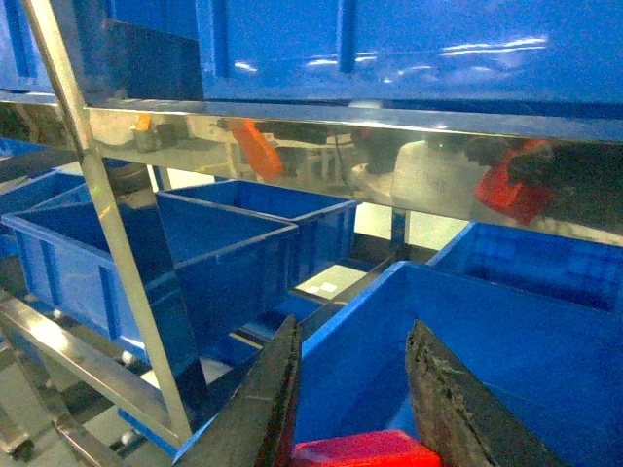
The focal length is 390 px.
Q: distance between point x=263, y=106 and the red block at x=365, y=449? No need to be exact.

Approx. 20cm

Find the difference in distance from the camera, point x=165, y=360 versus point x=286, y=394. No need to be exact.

Approx. 34cm

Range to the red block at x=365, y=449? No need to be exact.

Approx. 7cm

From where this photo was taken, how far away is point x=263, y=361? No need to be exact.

Approx. 8cm

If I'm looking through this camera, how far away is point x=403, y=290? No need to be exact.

Approx. 60cm

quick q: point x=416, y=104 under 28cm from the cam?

Yes

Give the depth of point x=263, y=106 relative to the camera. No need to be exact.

Approx. 23cm

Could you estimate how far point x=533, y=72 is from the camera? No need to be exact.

Approx. 18cm

